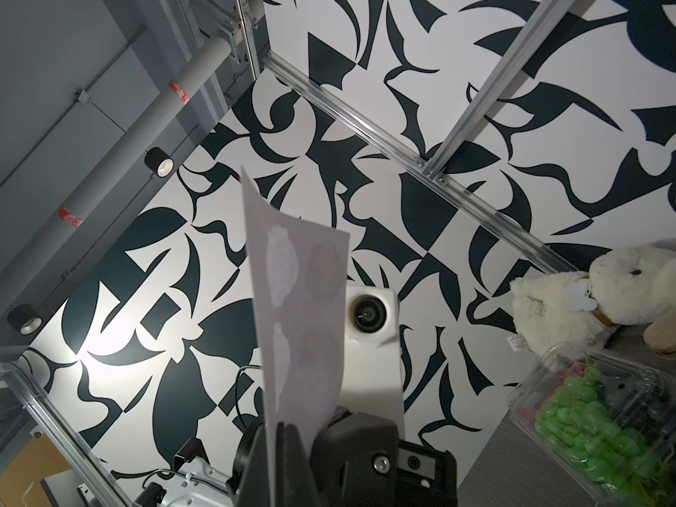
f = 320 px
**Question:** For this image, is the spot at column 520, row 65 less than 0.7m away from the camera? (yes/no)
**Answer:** yes

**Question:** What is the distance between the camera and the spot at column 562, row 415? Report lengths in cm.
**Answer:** 46.5cm

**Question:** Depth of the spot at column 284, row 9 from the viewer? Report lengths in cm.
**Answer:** 71.4cm

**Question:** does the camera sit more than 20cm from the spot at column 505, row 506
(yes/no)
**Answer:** yes

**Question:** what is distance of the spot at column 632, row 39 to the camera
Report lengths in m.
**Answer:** 0.447m

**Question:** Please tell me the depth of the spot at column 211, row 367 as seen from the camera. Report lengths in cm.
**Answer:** 71.8cm

